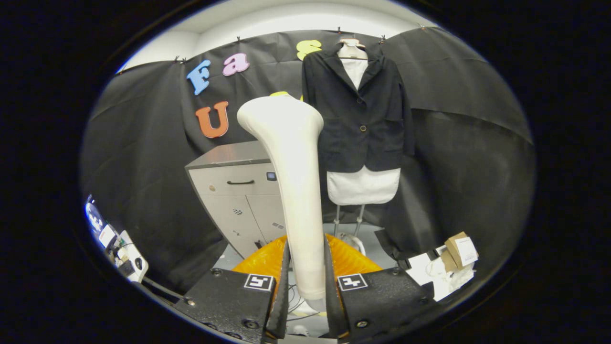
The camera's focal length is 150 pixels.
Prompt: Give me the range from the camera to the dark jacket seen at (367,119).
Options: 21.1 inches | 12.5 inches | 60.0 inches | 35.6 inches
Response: 21.1 inches

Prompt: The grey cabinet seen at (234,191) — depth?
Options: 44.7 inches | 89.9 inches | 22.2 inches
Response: 22.2 inches

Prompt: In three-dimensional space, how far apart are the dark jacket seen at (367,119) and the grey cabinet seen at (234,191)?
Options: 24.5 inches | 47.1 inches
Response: 24.5 inches

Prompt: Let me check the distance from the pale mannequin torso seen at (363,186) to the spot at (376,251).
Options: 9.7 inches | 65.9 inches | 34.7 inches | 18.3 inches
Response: 34.7 inches

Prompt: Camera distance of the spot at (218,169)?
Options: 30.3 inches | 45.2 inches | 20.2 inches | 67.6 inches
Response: 20.2 inches

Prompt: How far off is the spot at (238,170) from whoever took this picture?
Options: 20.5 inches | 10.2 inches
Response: 20.5 inches

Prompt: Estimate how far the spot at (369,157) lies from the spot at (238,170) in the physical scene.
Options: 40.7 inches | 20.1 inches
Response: 20.1 inches

